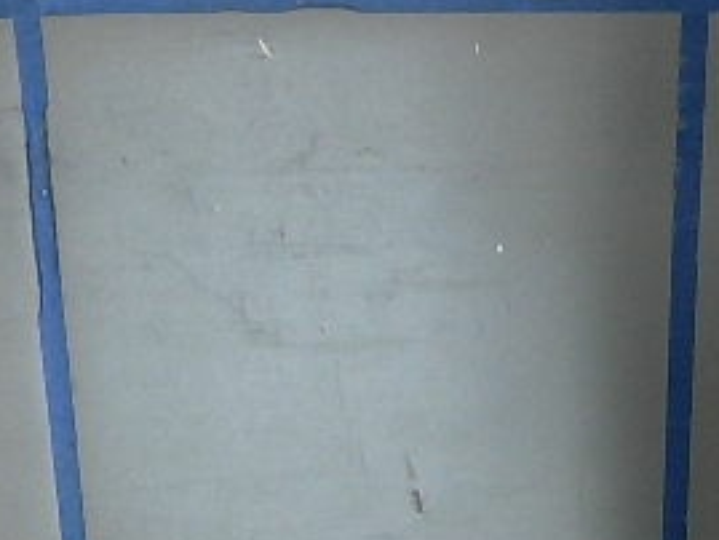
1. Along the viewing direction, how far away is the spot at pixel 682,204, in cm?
~45.9 centimeters
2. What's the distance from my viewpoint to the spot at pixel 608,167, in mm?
~459 millimeters
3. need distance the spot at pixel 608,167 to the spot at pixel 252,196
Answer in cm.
~13.4 centimeters
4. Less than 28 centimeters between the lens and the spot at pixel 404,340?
no
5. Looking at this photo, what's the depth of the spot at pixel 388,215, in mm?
~474 millimeters
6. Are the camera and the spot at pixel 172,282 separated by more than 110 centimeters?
no
